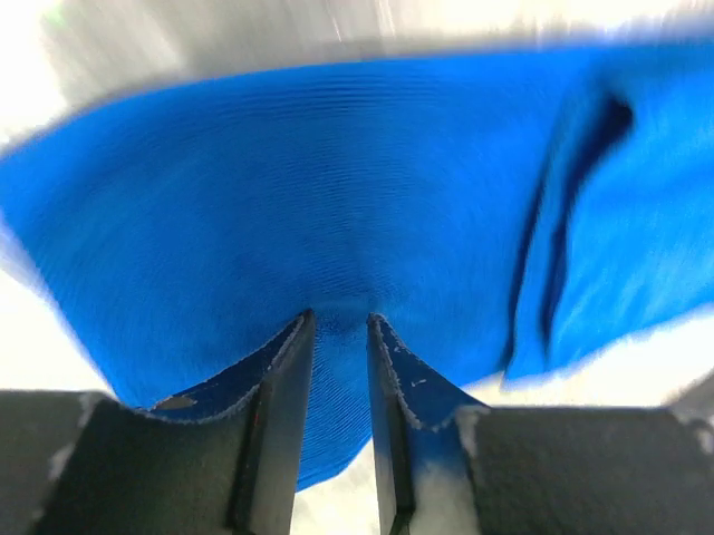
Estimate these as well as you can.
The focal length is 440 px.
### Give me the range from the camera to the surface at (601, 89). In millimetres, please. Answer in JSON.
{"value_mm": 141}

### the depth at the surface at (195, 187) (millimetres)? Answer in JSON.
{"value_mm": 119}

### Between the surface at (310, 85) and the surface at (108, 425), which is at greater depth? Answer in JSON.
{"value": "surface at (310, 85)"}

